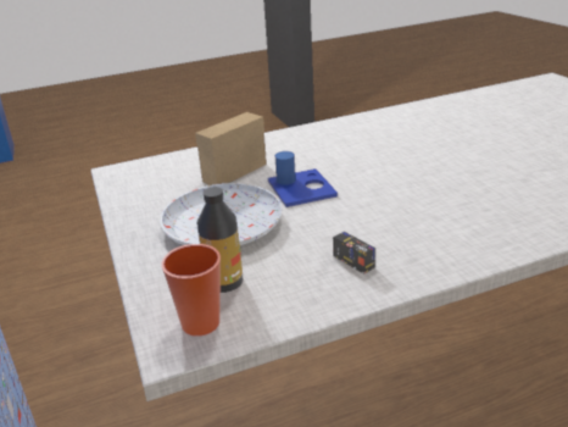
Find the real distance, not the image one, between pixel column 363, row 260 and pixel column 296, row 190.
around 29 cm

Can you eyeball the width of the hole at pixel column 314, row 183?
around 4 cm

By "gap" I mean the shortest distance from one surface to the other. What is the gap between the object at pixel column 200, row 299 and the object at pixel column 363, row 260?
around 22 cm

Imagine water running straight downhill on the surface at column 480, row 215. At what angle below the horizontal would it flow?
around 0°

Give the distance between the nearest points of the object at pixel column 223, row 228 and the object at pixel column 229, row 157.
around 29 cm

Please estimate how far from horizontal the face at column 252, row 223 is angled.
around 0°

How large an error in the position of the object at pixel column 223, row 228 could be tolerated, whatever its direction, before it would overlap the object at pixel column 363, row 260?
around 15 cm

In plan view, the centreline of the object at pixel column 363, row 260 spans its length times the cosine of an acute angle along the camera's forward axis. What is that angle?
around 38°

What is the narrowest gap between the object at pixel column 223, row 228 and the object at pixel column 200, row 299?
around 3 cm

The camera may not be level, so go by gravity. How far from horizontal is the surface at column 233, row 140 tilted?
around 90°

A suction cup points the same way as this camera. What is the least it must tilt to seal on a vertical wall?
around 30°

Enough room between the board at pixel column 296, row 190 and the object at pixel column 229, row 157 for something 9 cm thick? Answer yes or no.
no

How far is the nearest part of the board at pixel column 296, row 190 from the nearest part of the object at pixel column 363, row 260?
around 18 cm

